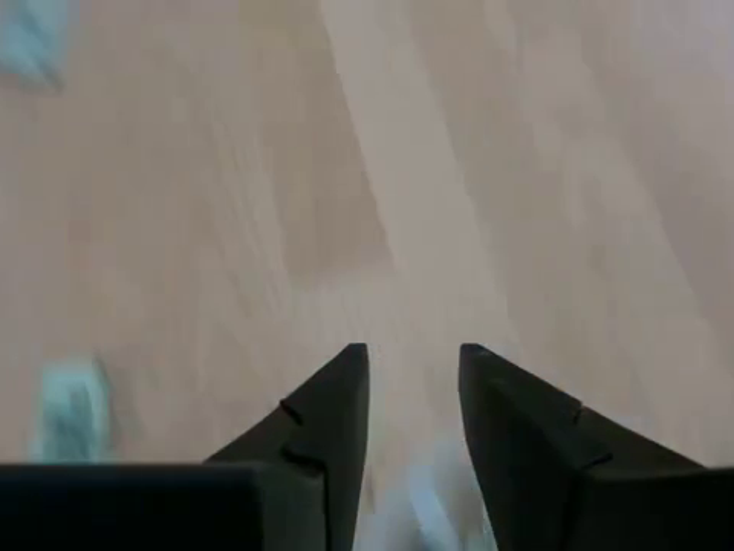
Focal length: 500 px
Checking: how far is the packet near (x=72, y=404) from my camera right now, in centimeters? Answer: 19.9 centimeters
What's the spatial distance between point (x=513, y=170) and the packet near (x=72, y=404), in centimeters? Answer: 23.0 centimeters
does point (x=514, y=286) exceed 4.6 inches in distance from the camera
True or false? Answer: true
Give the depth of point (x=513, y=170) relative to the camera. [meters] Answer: 0.257 meters
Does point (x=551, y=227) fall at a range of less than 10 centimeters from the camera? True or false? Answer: false
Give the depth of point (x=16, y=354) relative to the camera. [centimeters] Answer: 20.3 centimeters
